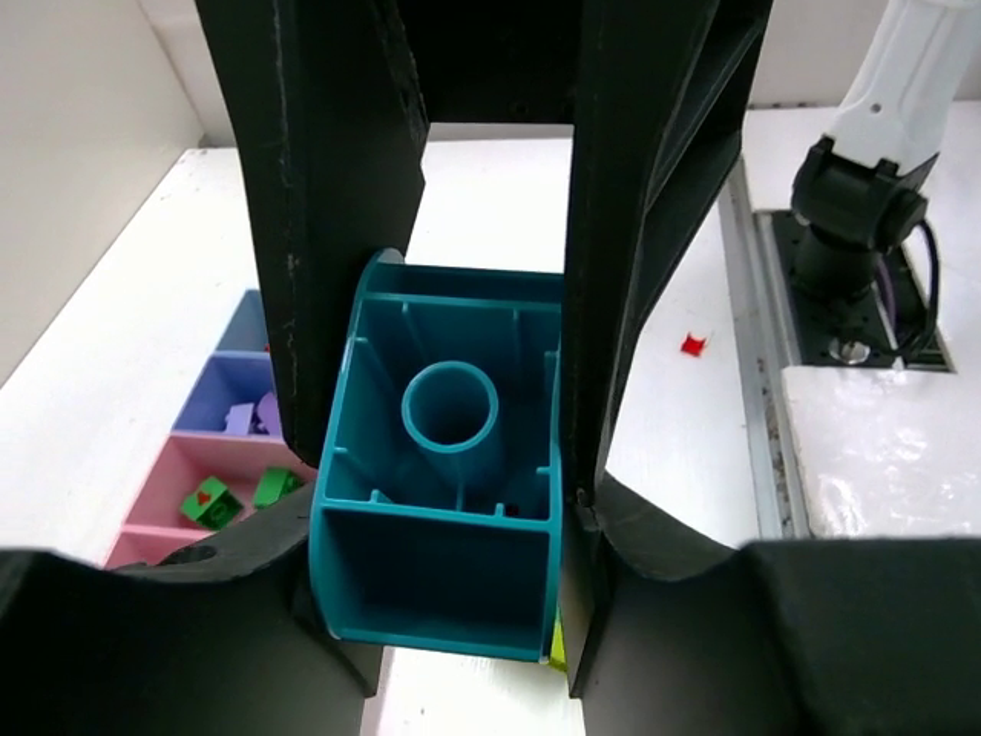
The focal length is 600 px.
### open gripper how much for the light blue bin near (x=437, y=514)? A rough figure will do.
0.03 metres

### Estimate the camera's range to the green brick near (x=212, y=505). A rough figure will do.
0.44 metres

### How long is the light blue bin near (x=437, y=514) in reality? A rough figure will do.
0.06 metres

